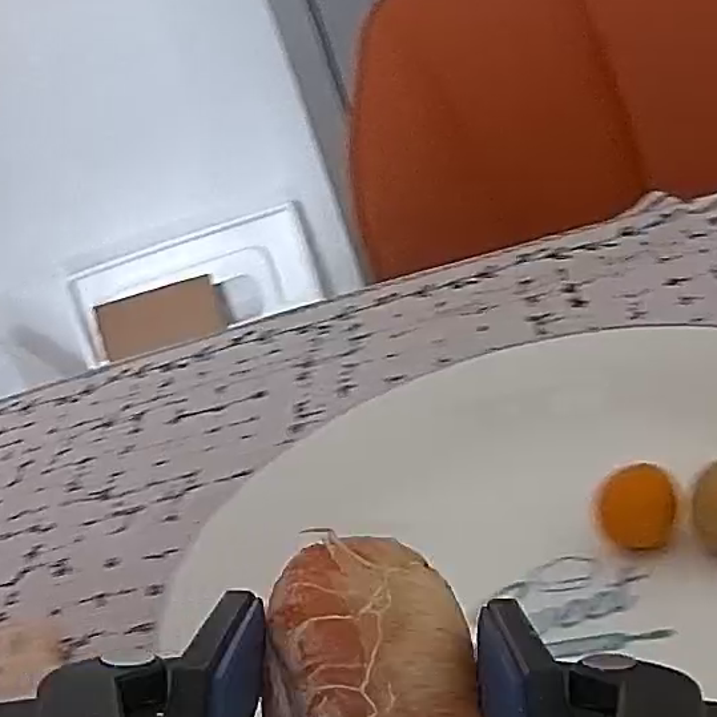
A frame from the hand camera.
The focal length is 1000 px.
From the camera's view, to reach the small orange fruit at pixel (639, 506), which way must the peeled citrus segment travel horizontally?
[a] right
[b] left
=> [a]
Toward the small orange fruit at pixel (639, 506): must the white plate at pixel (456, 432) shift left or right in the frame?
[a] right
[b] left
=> [a]
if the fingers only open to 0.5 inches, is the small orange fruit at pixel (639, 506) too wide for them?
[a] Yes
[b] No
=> [a]
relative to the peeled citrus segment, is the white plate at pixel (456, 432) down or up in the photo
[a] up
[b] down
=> [a]
